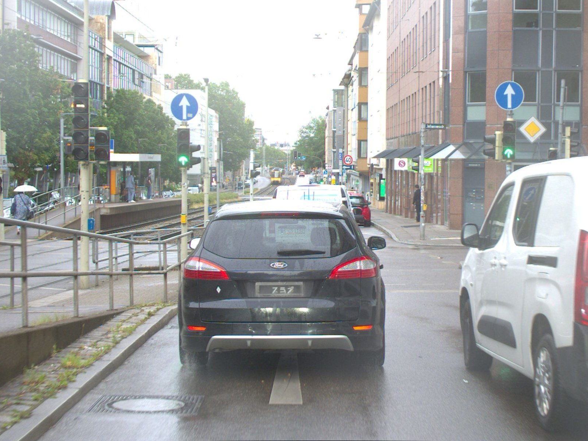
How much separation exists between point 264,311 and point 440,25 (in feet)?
153

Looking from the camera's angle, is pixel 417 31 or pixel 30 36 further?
pixel 30 36

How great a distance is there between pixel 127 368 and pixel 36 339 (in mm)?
1061

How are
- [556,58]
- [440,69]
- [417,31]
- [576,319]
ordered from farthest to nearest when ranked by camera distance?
1. [417,31]
2. [440,69]
3. [556,58]
4. [576,319]

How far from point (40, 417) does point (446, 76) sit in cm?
4507

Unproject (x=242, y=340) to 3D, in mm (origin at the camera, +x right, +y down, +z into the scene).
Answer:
(-408, 944, 9981)

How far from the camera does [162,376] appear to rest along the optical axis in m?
10.3

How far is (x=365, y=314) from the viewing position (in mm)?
9932

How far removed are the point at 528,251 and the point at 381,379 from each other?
1952 millimetres

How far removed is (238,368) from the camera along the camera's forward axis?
1007cm

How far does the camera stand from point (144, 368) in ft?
36.5

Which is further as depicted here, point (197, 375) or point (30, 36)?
point (30, 36)

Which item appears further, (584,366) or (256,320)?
(256,320)

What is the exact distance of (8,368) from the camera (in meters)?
9.15

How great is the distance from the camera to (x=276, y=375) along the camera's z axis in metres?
10.5

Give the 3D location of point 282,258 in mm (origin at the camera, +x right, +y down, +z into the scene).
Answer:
(-93, 302, 9975)

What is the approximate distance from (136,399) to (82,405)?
1.99 feet

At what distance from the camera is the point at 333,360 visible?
10005 millimetres

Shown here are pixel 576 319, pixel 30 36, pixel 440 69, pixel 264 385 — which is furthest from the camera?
pixel 30 36

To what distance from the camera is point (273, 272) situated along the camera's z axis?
1004 cm

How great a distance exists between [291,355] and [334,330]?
39 centimetres

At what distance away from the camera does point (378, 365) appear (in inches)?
397

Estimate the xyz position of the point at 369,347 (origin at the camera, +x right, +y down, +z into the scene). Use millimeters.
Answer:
(603, 1011, 10048)
